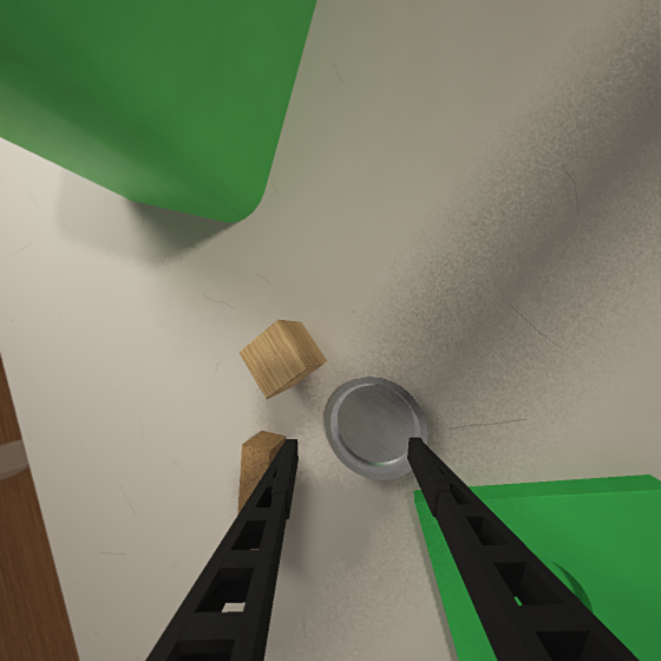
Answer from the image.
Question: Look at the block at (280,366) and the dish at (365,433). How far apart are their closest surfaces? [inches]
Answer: 0.7

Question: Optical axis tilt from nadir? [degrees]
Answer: 18

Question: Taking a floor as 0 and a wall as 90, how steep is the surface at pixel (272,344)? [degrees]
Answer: 0

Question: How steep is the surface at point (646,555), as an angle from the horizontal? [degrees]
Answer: 0

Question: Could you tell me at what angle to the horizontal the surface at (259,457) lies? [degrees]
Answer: 0

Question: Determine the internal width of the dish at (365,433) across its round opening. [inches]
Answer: 2.0

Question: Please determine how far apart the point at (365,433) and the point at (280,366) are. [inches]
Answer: 2.6

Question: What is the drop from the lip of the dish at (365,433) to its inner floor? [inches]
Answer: 0.3

